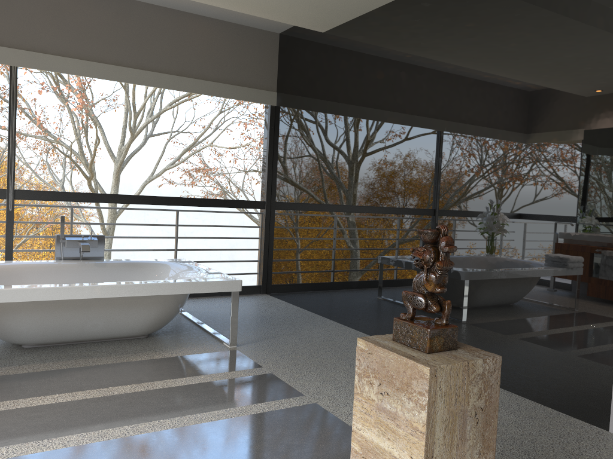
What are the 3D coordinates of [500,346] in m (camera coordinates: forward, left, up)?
(3.36, -1.23, -0.78)

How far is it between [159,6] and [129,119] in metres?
12.1

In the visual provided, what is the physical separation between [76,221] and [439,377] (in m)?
6.05

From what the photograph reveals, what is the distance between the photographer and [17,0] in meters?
4.71

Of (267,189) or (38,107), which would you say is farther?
(38,107)

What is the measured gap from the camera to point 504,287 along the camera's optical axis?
3340mm

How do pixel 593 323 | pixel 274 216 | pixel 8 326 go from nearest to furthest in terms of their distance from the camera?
pixel 593 323 → pixel 8 326 → pixel 274 216

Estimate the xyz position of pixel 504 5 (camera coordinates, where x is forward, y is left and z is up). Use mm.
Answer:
(3388, -1263, 1401)

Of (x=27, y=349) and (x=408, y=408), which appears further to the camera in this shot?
(x=27, y=349)

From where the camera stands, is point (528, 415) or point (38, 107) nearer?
point (528, 415)

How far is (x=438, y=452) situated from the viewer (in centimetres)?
145

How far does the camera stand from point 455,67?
3736mm

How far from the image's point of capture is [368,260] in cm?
454

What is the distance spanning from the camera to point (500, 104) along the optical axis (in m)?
3.40

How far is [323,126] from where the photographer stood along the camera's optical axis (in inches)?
205

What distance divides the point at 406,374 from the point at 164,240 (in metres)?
6.10

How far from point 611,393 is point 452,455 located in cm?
175

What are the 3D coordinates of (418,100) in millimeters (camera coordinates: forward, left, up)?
(4049, -856, 948)

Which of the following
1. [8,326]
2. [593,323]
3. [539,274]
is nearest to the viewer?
[593,323]

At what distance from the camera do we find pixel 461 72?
12.1ft

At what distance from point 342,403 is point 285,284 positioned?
2.89 m

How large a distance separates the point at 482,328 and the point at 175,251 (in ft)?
20.7

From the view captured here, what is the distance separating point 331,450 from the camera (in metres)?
2.39
